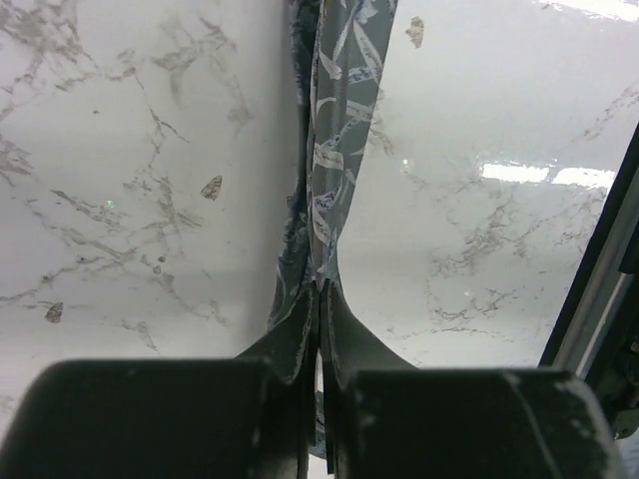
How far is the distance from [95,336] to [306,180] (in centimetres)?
11.7

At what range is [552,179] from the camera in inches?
8.11

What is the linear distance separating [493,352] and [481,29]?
187mm

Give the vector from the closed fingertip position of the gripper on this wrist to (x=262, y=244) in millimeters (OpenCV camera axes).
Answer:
(-27, -17, 27)

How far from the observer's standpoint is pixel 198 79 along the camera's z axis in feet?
0.471

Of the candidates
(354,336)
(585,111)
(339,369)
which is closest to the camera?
(339,369)

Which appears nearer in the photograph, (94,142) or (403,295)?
(94,142)

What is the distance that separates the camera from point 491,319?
0.775ft

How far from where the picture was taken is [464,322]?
23.1 centimetres

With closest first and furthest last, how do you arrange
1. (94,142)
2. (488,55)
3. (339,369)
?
(339,369), (94,142), (488,55)

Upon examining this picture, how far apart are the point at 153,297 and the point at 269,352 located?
111mm

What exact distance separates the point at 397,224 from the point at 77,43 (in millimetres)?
145

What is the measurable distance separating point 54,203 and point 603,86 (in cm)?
25.2

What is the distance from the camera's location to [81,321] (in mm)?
168

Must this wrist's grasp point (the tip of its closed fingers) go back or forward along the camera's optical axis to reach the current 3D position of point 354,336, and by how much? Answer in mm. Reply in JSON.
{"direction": "back", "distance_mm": 57}

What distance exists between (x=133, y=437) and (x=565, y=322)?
0.957 ft

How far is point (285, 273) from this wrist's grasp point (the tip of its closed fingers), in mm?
37

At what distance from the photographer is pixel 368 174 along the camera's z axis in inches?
6.96

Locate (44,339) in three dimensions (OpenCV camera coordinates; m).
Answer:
(-0.121, 0.043, 0.167)

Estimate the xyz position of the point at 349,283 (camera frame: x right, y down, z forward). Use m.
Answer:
(0.012, 0.022, 0.197)

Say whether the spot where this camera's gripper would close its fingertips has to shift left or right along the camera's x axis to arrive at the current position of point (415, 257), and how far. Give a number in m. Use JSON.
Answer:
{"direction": "right", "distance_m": 0.048}

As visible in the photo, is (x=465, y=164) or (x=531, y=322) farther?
(x=531, y=322)

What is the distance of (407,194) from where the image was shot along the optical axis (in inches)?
7.33

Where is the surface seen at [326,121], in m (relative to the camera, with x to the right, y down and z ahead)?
(0.001, -0.043, 0.141)

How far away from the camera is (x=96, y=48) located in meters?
0.132

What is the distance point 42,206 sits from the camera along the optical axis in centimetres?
14.6

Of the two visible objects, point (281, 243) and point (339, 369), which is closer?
point (339, 369)
